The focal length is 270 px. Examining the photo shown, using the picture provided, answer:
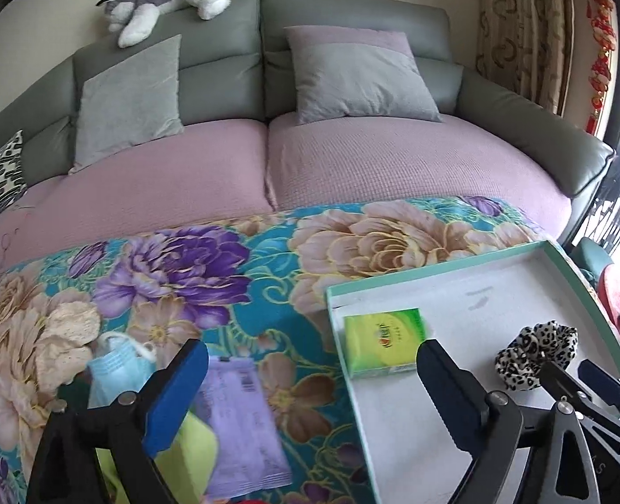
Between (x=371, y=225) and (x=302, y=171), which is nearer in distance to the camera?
(x=371, y=225)

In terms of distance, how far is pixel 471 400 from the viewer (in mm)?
63

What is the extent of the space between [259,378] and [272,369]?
12mm

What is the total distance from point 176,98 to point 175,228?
548mm

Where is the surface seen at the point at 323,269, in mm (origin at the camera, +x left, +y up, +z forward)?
(-13, -18, 269)

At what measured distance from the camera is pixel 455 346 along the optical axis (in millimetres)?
195

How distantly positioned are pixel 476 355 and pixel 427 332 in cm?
5.1

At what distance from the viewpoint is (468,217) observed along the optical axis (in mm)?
329

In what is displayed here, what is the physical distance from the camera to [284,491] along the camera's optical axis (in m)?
0.128

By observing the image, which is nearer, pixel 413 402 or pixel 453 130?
pixel 413 402

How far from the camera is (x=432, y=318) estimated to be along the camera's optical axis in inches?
8.56

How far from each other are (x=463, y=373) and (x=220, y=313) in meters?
0.209

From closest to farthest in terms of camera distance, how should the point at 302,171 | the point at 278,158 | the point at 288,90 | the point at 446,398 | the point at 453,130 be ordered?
the point at 446,398
the point at 302,171
the point at 278,158
the point at 453,130
the point at 288,90

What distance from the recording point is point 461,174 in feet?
1.410

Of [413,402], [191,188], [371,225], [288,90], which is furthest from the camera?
[288,90]

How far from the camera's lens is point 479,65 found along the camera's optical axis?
1.000 metres

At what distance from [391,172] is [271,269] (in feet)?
0.917

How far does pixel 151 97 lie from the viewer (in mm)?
578

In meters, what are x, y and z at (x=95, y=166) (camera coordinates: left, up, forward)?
(0.581, 0.243, 0.534)

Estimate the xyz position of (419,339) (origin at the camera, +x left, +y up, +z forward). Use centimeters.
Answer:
(-8.2, -6.4, 18.1)

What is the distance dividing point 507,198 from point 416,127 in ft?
0.941

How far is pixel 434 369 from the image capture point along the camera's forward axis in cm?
8.9

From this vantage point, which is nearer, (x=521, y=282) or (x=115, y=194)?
(x=521, y=282)
